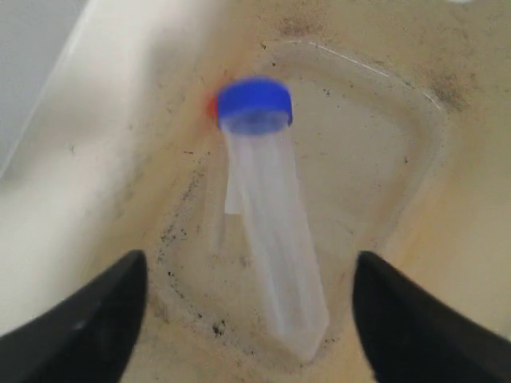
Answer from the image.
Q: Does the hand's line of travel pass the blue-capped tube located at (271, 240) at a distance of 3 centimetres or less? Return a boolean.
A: False
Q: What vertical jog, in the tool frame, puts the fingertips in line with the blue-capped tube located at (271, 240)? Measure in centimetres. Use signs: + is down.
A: 6.6
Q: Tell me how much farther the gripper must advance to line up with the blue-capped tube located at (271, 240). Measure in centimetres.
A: 13.7
